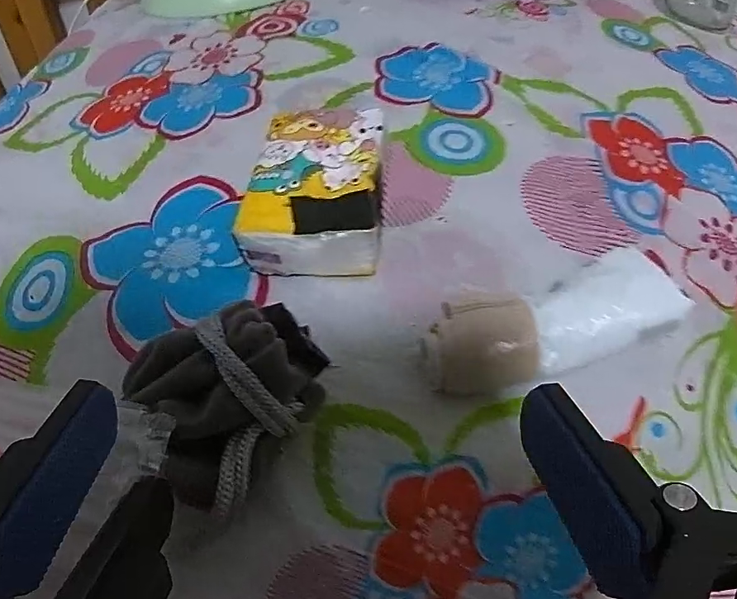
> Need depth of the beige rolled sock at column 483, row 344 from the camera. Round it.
about 6 inches
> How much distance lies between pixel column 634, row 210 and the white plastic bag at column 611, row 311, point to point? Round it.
about 3 inches
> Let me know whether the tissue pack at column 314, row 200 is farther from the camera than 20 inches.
no
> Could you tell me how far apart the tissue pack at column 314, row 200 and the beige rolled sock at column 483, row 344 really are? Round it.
about 3 inches
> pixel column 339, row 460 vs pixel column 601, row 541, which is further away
pixel column 339, row 460
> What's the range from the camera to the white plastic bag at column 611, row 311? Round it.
about 6 inches
